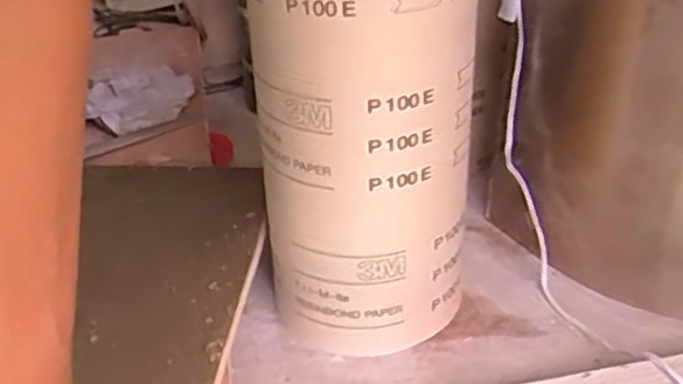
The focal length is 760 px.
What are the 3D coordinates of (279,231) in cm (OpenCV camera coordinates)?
(-5.0, 3.1, 60.3)

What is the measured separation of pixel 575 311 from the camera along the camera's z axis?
66.2 cm

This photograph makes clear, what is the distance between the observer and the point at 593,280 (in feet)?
2.304

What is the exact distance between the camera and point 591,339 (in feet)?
2.067

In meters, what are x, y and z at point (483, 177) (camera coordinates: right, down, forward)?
(0.141, -0.014, 0.767)

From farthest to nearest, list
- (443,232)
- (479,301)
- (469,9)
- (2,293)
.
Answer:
(479,301)
(443,232)
(469,9)
(2,293)

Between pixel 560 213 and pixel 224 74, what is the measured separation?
57.3 centimetres

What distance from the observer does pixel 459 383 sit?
1.955ft

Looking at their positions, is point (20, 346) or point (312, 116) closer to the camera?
point (20, 346)

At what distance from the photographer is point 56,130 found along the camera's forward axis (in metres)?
0.308

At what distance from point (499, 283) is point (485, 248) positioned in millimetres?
59

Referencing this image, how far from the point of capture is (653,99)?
0.620 m

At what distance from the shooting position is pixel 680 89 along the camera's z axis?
0.611 meters

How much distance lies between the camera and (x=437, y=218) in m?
0.584

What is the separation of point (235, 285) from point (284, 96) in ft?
0.492

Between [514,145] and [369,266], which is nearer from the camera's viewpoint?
[369,266]

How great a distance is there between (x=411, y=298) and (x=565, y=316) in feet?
0.478

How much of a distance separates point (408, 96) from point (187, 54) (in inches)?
24.96

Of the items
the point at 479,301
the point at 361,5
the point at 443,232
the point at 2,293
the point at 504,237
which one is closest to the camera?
the point at 2,293

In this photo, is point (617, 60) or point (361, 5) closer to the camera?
point (361, 5)

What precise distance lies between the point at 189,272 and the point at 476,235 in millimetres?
316

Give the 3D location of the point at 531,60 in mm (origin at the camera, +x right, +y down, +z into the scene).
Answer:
(165, -116, 673)

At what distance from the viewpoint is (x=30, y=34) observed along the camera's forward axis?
0.286 meters
